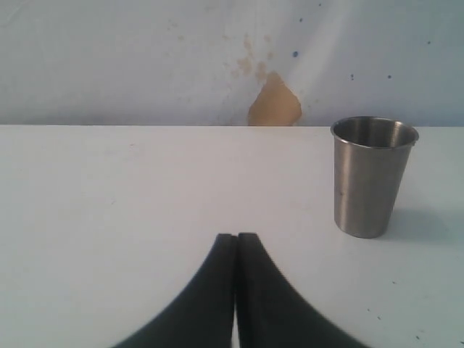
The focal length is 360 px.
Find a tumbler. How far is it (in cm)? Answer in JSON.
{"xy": [373, 177], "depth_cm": 37.0}
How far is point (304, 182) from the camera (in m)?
0.533
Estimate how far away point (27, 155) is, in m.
0.643
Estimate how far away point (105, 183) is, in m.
0.549
